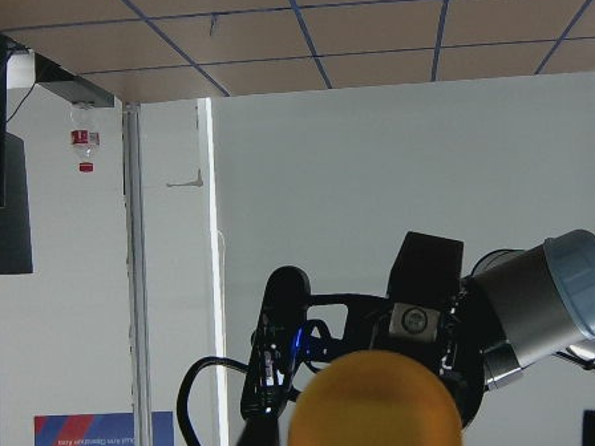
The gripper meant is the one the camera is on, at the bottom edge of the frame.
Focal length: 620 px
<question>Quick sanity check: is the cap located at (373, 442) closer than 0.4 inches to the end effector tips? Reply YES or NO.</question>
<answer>NO</answer>
